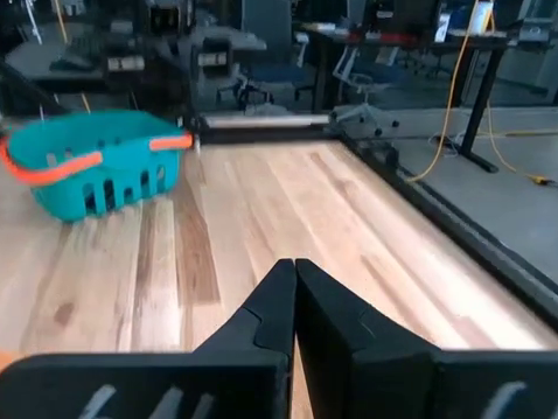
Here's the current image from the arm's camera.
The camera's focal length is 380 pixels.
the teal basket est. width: 22.1 cm.
